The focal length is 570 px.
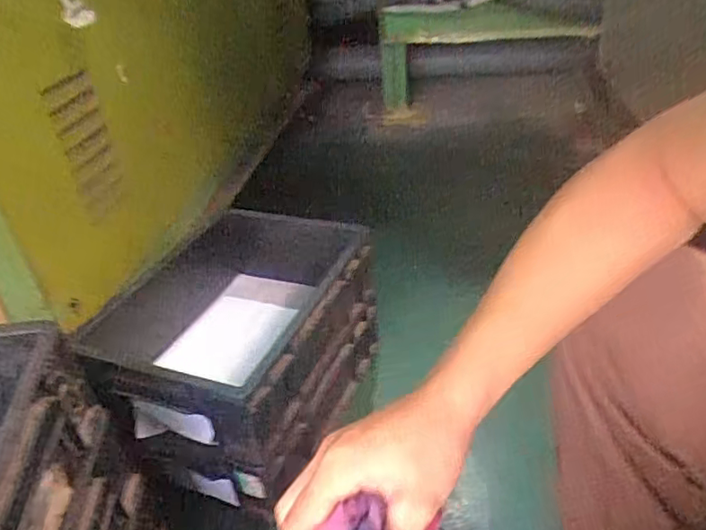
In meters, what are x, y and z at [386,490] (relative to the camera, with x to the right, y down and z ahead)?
(0.017, 0.117, 0.297)

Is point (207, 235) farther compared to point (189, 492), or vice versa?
point (207, 235)

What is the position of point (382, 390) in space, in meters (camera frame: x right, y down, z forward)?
(0.048, 0.205, 0.937)

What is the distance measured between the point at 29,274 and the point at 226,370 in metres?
0.302

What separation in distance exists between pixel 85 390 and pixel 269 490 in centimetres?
25.7

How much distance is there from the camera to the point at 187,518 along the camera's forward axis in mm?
657

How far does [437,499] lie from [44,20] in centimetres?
61.1

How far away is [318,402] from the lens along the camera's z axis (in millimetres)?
722

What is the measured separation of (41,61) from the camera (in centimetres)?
63.5

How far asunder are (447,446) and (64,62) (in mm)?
606

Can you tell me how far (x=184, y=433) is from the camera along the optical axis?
644 mm

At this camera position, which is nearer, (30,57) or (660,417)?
(660,417)

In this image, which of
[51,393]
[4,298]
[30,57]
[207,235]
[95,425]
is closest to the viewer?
[51,393]

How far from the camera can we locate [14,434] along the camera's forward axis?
0.392m

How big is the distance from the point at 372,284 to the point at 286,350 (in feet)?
0.792

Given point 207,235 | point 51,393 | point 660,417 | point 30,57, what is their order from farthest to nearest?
point 207,235 > point 30,57 > point 51,393 > point 660,417

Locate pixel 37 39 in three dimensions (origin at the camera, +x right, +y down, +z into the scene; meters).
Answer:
(-0.338, -0.241, 0.615)

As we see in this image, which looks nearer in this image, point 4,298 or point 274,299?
point 4,298

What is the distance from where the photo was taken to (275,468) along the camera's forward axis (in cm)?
65.7

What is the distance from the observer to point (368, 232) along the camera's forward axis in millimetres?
789

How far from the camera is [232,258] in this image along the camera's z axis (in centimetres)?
89.1

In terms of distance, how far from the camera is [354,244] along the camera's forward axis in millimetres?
791

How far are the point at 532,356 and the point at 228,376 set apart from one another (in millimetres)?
556
